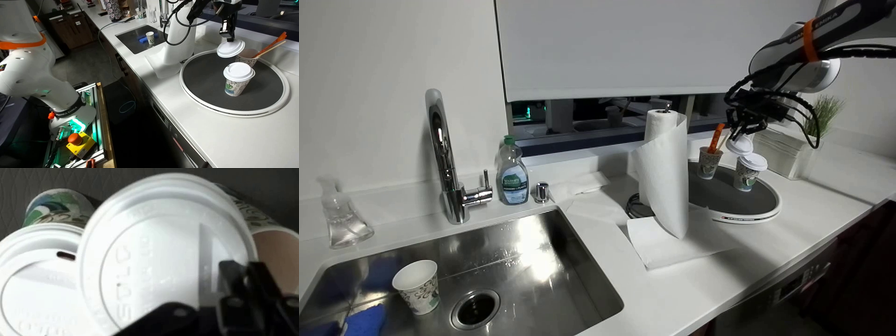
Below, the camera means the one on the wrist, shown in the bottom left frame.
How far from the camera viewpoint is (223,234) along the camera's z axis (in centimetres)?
17.3

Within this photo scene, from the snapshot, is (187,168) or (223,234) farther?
(187,168)

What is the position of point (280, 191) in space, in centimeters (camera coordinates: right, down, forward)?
(13.5, -6.3, 38.8)

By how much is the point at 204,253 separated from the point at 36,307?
11.7cm

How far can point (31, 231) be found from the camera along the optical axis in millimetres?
228

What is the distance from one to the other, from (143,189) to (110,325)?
0.068m

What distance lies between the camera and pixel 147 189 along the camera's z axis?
17.6cm

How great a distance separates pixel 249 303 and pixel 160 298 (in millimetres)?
64

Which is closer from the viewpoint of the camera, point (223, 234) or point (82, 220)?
point (223, 234)

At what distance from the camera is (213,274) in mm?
178

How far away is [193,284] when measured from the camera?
18.0 centimetres

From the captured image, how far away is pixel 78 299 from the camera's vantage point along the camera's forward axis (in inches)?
9.31

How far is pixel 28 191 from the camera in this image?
1.067 feet

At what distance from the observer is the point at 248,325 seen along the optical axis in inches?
4.28

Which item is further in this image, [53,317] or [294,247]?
[294,247]

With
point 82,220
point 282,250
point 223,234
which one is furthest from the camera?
point 282,250

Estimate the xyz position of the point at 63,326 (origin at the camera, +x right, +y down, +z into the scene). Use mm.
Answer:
(-54, 47, 244)

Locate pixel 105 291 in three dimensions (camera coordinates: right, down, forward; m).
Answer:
(-0.021, 0.019, 0.185)

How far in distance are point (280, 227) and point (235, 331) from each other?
0.605 feet

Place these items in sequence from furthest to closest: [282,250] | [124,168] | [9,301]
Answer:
[124,168] → [282,250] → [9,301]

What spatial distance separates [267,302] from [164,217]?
6.2 centimetres

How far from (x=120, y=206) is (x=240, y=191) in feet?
0.753

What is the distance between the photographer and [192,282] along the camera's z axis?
18.0 centimetres
